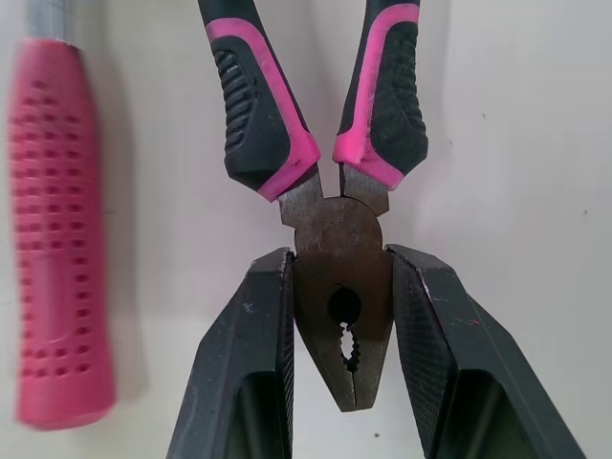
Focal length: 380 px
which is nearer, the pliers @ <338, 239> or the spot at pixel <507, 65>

pliers @ <338, 239>

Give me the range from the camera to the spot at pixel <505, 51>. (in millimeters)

117

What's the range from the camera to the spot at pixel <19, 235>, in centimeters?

10.1

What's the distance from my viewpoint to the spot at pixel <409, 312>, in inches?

3.1

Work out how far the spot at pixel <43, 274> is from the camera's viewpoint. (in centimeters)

10.0

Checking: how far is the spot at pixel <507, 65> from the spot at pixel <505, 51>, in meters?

0.005

